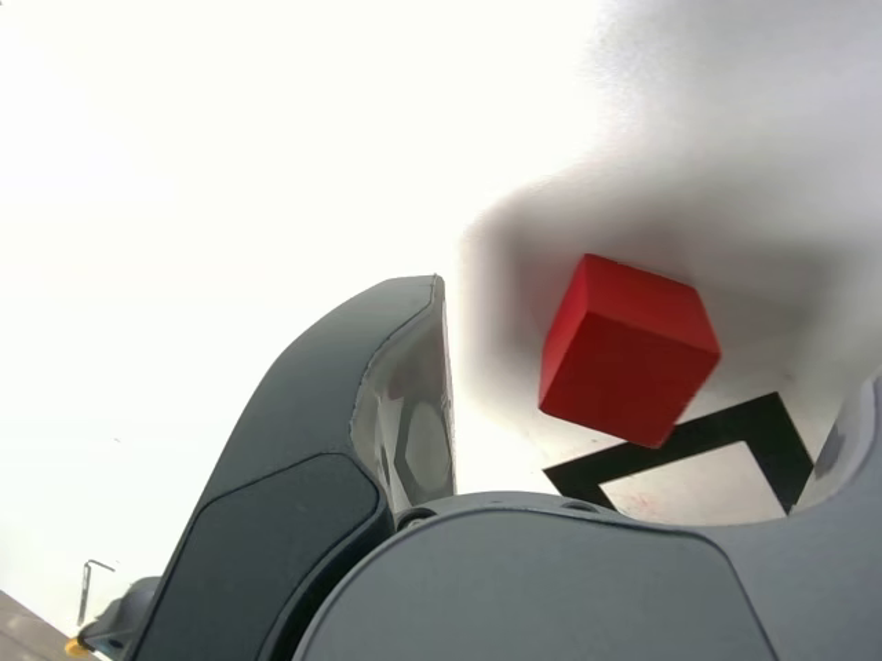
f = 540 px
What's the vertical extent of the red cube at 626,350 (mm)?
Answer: Approximately 41 mm.
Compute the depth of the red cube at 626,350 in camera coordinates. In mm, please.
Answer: Approximately 153 mm.
